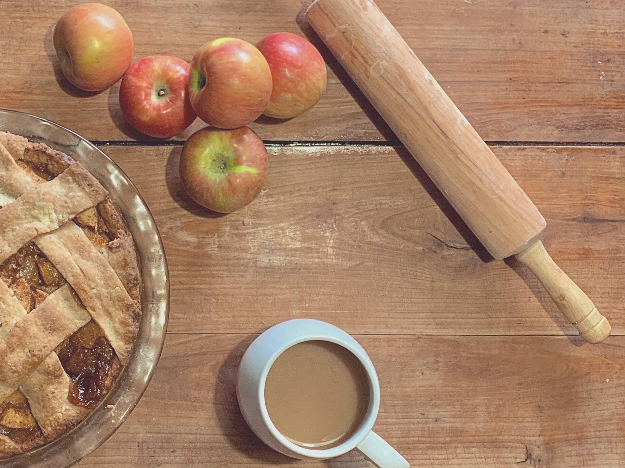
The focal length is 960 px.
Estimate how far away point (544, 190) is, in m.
0.732
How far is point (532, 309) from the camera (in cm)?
72.7
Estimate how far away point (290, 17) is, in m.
0.729
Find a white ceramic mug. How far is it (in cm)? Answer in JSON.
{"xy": [258, 405], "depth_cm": 63.4}
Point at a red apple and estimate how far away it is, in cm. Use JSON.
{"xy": [229, 83], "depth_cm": 65.2}
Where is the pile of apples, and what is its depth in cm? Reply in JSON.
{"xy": [196, 94], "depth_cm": 67.1}
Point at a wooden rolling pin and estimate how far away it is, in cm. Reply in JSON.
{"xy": [426, 120], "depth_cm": 68.9}
